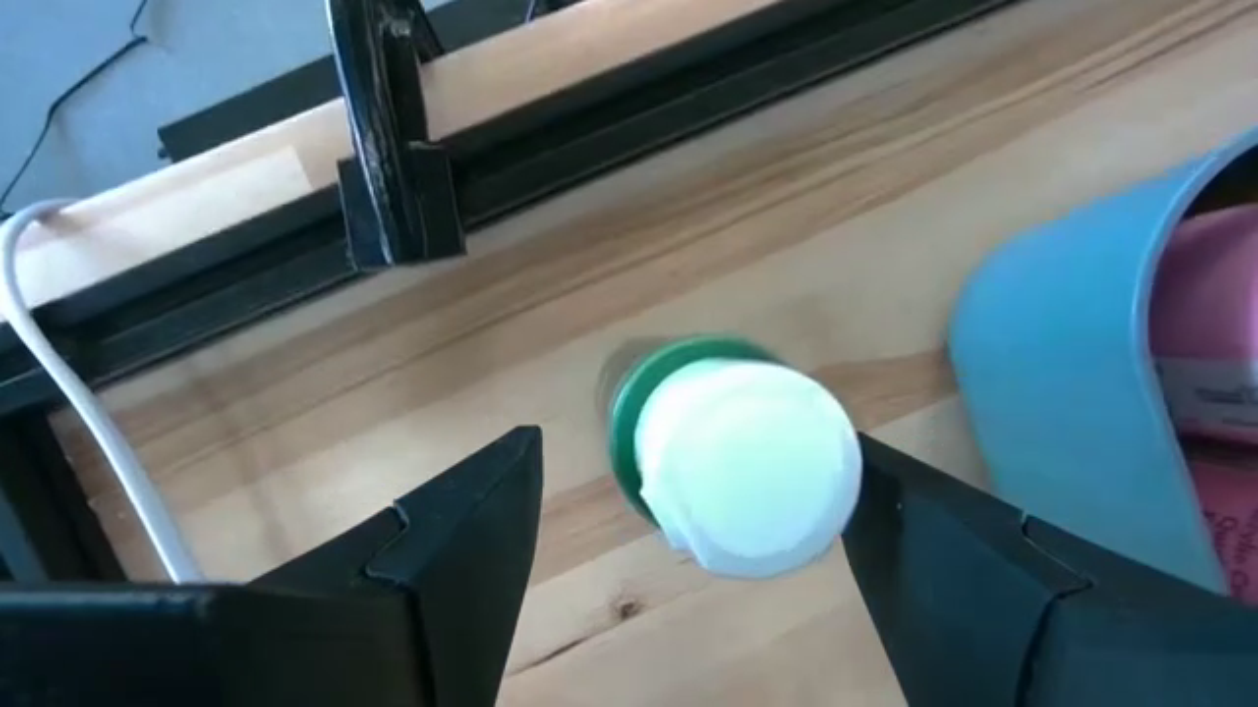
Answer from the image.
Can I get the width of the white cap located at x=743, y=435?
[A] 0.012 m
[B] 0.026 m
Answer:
B
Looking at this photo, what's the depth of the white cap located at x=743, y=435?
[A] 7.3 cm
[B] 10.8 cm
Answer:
A
